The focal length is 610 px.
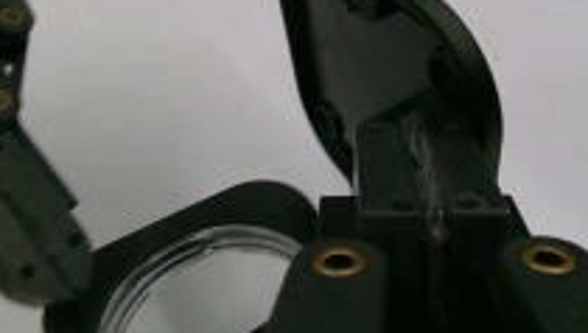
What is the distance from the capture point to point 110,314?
0.156m

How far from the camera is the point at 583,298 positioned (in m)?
0.061

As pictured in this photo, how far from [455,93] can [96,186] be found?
0.232 metres

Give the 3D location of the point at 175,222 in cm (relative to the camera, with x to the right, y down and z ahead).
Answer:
(-3.2, 1.5, 17.3)

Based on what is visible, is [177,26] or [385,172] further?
[177,26]

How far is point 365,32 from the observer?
5.03 inches

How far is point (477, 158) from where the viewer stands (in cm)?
8.5

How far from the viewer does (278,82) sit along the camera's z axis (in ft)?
1.088

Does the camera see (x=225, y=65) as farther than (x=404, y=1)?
Yes

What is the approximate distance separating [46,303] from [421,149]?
9.4 centimetres

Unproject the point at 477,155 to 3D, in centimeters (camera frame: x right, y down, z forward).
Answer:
(2.7, -0.2, 8.6)

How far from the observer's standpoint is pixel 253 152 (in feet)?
0.980

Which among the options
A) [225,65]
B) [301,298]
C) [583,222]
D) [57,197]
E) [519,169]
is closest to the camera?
[301,298]

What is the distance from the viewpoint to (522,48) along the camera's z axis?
0.329m

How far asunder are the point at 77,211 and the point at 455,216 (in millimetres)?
241

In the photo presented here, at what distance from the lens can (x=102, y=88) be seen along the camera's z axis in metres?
0.342

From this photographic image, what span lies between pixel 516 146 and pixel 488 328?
224 mm

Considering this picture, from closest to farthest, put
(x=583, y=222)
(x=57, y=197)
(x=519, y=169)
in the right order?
1. (x=57, y=197)
2. (x=583, y=222)
3. (x=519, y=169)

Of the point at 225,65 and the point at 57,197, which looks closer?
the point at 57,197

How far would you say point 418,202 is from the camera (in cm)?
7.9

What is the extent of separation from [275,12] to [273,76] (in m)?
0.062

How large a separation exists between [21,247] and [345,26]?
84 mm

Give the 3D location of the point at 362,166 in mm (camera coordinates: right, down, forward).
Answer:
(10, 0, 88)
